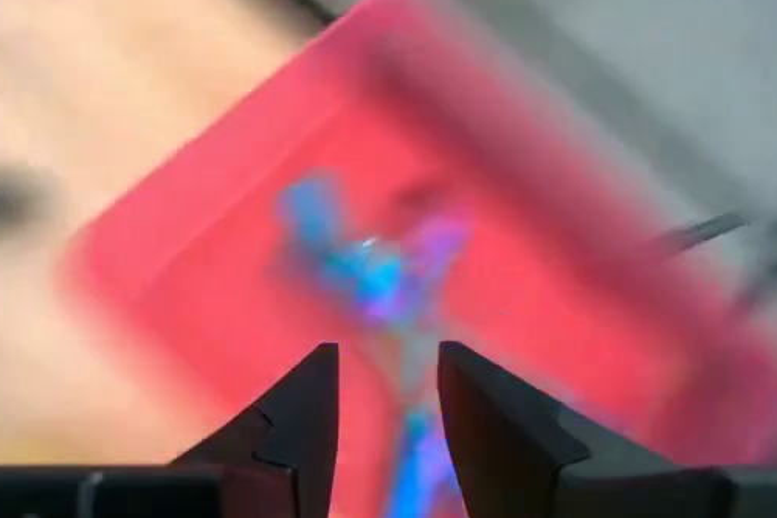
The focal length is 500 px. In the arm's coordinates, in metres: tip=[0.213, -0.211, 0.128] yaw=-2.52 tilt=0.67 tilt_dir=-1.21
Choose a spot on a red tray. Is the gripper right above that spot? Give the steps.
Red tray: pixel (386, 109)
Going straight down, the gripper lands at: (310, 392)
Gap right in the image ≈ 0.036 m
Gap up in the image ≈ 0.150 m
Image right, in the arm's axes = (cos(yaw), sin(yaw)) = (cos(-2.52), sin(-2.52)) = (-0.813, -0.582)
Image up, in the arm's axes = (-sin(yaw), cos(yaw)) = (0.582, -0.813)
Move = gap right · image right + gap up · image up = 0.036 · (-0.813, -0.582) + 0.150 · (0.582, -0.813) = (0.058, -0.143) m
New position = tip + move = (0.213, -0.211) + (0.058, -0.143) = (0.271, -0.354) m
Length of the move = √(0.058² + (-0.143)²) = 0.154 m
Lined up (within 0.02 m)? 0.154 ≥ 0.02, so no
